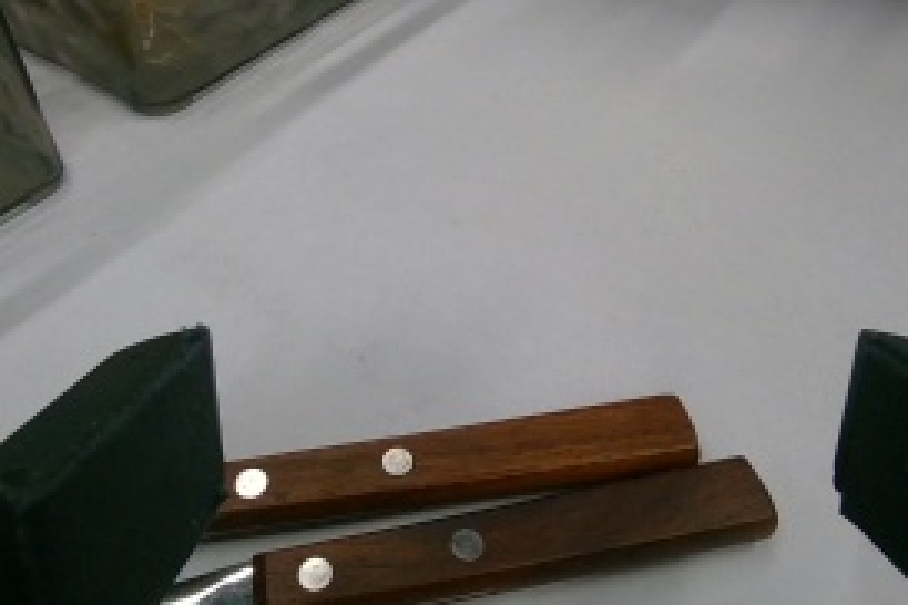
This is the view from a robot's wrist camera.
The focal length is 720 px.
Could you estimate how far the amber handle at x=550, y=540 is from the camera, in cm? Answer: 13.1
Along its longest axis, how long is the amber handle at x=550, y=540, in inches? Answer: 3.8
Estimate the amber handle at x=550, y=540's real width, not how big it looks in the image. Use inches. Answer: 0.5
